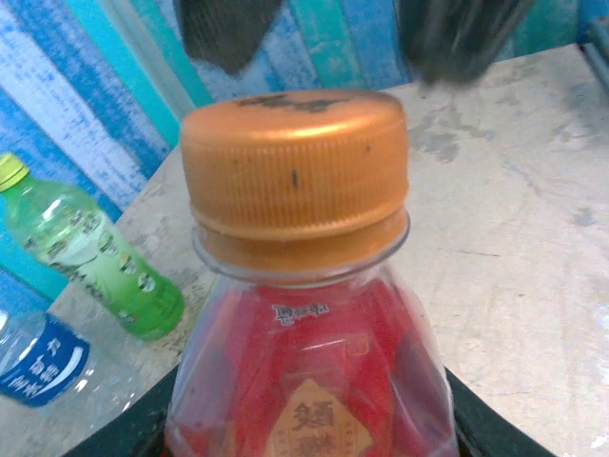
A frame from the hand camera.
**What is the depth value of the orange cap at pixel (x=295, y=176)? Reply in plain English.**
40 mm or so.

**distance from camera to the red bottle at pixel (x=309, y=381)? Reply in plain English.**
I'd say 53 mm.

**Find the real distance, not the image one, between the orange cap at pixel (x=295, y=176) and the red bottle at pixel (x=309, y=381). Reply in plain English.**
I get 30 mm.

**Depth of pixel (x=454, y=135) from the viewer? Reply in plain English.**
That's 458 mm.

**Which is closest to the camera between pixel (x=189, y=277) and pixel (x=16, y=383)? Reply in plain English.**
Pixel (x=16, y=383) is nearer.

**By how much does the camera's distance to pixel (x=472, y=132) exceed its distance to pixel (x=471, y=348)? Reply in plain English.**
Roughly 177 mm.

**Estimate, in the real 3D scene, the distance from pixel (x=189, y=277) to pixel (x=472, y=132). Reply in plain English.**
I get 388 mm.

